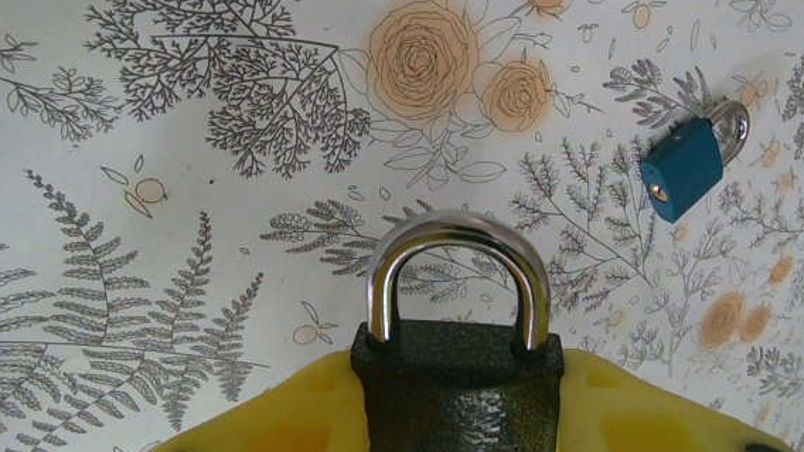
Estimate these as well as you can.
Which is nearer the left edge of the frame, the silver shackle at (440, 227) or the small blue padlock at (685, 163)? Return JSON. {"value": "the silver shackle"}
If you stuck a marker halfway between the silver shackle and the small blue padlock at (685, 163), which side of the marker would the small blue padlock at (685, 163) be on, left or right? Return JSON. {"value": "right"}
Compared with the left side of the image, does the right side show less or more of the floral table cover at (276, 50)? Return JSON. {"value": "less"}
Suppose the floral table cover at (276, 50) and a cup placed at the exact middle of the image trade positions. Which way does the cup travel, left or right? Return JSON. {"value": "left"}
